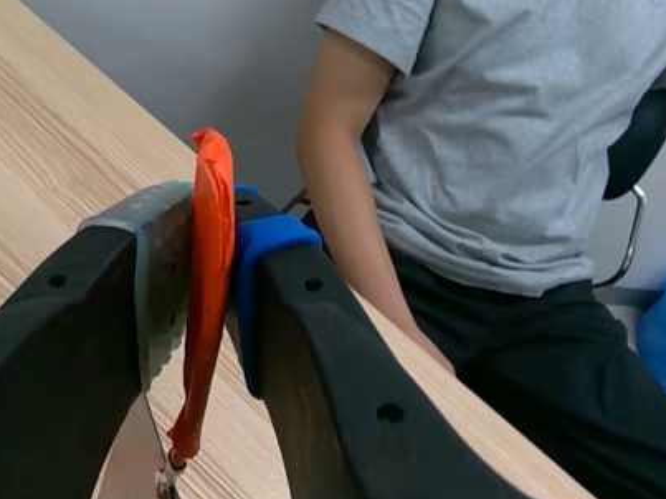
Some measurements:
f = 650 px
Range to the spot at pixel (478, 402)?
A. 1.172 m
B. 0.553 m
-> B. 0.553 m
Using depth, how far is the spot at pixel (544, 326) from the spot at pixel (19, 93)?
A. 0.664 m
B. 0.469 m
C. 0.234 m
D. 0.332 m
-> A. 0.664 m
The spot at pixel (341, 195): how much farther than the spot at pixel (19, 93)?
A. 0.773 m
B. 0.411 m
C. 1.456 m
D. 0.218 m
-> D. 0.218 m
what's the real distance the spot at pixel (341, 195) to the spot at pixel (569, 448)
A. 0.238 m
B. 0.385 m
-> B. 0.385 m
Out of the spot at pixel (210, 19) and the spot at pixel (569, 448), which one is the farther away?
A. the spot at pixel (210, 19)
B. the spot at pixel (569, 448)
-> A. the spot at pixel (210, 19)
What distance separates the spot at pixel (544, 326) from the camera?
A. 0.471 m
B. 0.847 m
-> B. 0.847 m
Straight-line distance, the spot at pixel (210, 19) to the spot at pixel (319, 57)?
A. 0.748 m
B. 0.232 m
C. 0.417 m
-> B. 0.232 m
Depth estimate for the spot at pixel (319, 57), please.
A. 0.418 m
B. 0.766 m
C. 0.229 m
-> B. 0.766 m
